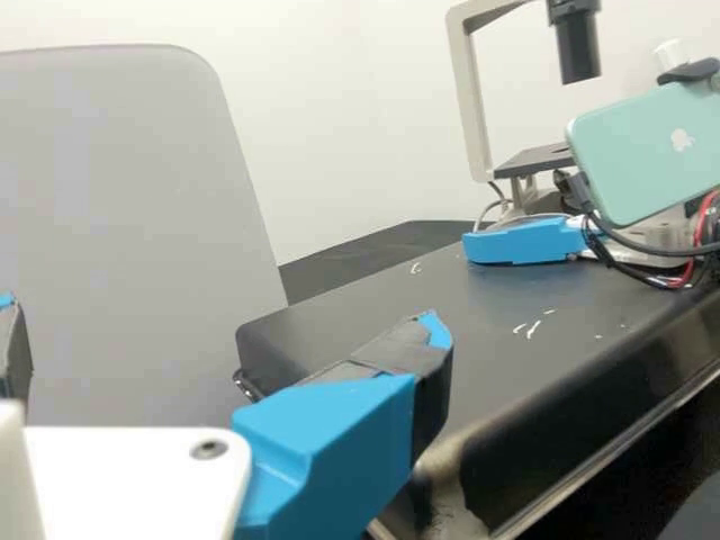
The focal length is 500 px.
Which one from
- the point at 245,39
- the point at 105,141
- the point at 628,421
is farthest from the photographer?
the point at 245,39

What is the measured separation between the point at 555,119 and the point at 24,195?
0.935 m

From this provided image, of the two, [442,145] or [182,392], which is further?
[442,145]

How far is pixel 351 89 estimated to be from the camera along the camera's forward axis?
4.371ft

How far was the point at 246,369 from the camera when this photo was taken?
0.416 meters

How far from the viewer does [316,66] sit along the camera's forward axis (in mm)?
1272

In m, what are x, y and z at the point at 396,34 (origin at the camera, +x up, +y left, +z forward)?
(0.589, -0.097, 1.259)

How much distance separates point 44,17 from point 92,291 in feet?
2.712

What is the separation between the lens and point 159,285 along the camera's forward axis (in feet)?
1.412

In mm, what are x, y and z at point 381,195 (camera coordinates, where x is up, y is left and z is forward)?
(216, -69, 1412)

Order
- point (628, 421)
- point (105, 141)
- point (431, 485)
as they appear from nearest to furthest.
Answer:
point (431, 485) < point (628, 421) < point (105, 141)

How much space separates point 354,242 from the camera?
4.358 feet

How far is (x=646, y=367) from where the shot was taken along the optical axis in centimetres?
27.0

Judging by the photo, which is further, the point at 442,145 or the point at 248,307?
the point at 442,145

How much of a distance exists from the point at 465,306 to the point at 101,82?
0.329 metres

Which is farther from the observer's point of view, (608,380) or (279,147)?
(279,147)

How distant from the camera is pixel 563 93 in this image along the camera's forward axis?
0.986m

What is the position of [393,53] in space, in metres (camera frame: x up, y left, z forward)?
(0.554, -0.090, 1.285)

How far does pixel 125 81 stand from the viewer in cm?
40.9

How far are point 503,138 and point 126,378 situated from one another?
3.072ft

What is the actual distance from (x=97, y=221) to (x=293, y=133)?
2.946 feet

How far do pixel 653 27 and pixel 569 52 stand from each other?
0.379 m

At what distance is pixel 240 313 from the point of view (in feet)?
1.549
